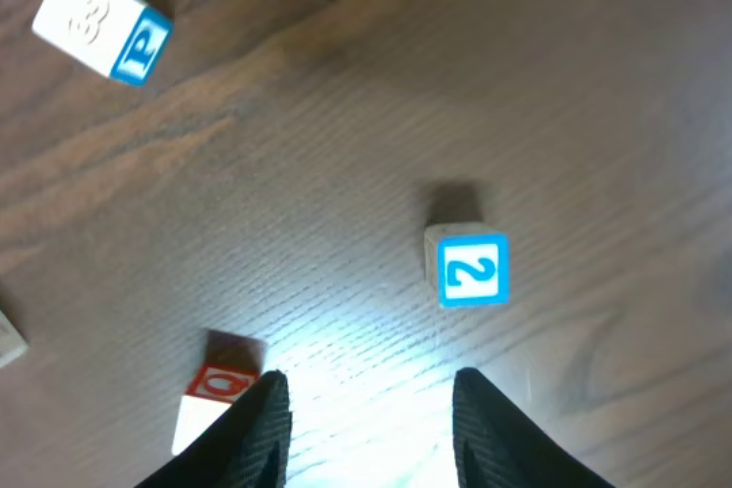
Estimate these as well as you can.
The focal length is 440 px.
what sideways move puts the gripper in line with the block seen at (113, 33)? (in centimeters) Reply in plain English.
Answer:
That's 9.2 cm to the left.
what sideways move puts the gripper in line with the cube seen at (221, 384)? (in centimeters) Reply in plain English.
Answer:
That's 6.8 cm to the left.
How much further along its pointing direction must the tool tip go to reach the level of the block seen at (113, 33)? (in centimeters) Reply in plain English.
Answer:
Estimated 10.3 cm.
To have my jaws aim straight at the block seen at (113, 33), which way in my camera view: up or down? Reply in plain English.
Answer:
It's up.
find the forward offset of the cube seen at (221, 384) from the fingertips along the gripper's pointing direction
(in centimeters) Reply in plain English.
Answer:
Around 8.6 cm to go.
